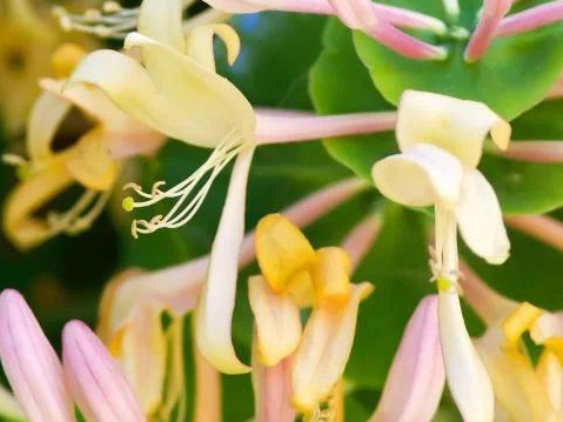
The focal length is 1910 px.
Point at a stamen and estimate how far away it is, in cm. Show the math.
Location: (181, 191)
Opposite edges: (132, 228), (242, 145)
Size in pixels = √((242 − 132)² + (228 − 145)²) = 138 px
Physical size ≈ 1.5 cm
Depth = focal length × physical size / size in pixels = 1910 × 1.5 / 138 = 20.8 cm
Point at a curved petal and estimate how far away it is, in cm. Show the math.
Location: (223, 278)
Opposite edges: (214, 364), (240, 153)
Size in pixels = √((240 − 214)² + (364 − 153)²) = 213 px
Physical size ≈ 2.2 cm
Depth = focal length × physical size / size in pixels = 1910 × 2.2 / 213 = 19.7 cm
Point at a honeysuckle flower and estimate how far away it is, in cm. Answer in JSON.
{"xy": [202, 122], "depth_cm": 20.2}
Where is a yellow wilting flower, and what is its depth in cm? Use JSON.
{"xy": [285, 305], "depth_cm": 19.9}
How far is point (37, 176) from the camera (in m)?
0.228
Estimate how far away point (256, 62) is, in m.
0.228
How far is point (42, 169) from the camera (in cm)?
22.5
